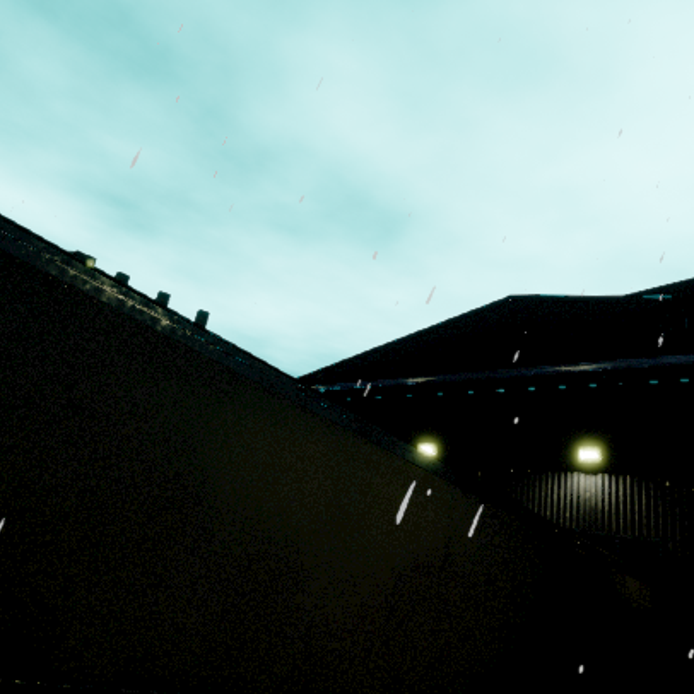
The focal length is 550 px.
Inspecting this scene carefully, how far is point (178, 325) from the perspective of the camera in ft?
15.6

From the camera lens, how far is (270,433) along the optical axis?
529cm

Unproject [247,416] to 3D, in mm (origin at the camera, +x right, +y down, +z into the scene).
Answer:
(-941, 642, 5112)

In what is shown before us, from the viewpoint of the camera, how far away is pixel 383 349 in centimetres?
2033

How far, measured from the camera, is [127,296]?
4450 mm

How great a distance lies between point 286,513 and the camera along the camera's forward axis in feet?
17.5

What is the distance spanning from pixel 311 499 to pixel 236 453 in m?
1.02

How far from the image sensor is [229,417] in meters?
4.98

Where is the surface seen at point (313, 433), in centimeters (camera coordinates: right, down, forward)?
(-36, 89, 567)

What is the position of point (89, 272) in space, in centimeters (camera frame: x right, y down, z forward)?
(-202, -58, 425)

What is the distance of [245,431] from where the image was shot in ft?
16.7

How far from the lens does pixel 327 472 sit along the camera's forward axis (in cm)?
575

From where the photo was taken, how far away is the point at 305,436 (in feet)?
18.3
